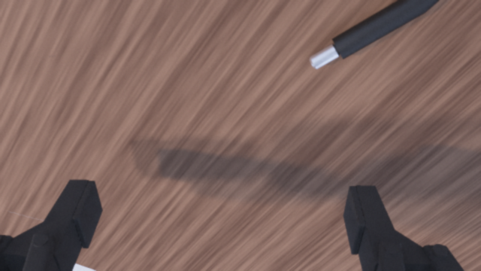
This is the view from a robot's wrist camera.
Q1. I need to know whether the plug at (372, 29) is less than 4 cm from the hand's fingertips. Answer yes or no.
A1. No

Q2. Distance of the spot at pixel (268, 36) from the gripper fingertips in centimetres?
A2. Approx. 6.5 cm

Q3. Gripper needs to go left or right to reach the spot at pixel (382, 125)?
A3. Right

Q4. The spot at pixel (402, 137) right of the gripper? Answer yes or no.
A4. Yes

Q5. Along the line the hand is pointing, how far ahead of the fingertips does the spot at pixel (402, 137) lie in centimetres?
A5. Approx. 3.8 cm

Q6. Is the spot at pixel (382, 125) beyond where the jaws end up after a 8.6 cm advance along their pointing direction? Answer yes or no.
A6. No

